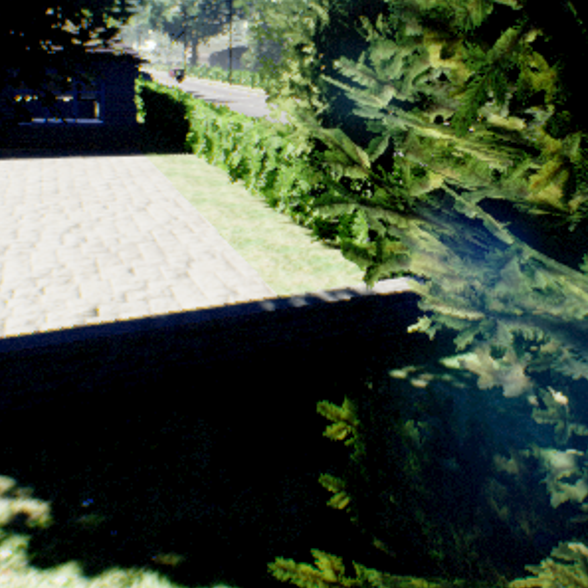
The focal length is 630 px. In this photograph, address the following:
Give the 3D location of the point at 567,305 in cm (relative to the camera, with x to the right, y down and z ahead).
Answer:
(96, 4, 215)

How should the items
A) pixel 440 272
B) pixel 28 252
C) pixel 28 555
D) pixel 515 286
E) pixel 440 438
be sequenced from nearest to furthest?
pixel 515 286, pixel 440 272, pixel 440 438, pixel 28 555, pixel 28 252

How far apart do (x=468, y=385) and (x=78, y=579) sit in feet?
13.5

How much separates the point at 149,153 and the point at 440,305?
23317mm

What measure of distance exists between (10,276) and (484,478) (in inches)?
364

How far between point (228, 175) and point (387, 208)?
18.1 m

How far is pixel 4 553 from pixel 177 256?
23.4ft

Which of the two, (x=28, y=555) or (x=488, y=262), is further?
(x=28, y=555)

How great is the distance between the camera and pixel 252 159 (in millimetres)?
16150

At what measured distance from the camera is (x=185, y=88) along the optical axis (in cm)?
7187

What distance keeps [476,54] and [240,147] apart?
1678 cm

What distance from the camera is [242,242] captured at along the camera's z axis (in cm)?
1288

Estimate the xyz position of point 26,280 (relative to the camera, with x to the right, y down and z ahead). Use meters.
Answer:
(-4.05, -0.35, 10.98)

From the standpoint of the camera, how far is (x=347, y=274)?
1100 cm

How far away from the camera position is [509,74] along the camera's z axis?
281cm

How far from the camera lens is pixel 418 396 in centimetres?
714

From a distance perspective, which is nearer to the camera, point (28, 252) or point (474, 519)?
point (474, 519)

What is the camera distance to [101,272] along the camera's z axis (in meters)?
11.3

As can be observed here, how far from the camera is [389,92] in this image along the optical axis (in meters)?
3.94

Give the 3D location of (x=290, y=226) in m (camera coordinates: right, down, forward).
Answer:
(-0.04, -1.52, 14.00)

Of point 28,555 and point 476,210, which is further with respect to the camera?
point 28,555

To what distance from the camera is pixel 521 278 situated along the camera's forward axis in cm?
210

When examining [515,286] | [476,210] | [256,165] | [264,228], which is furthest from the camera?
[256,165]
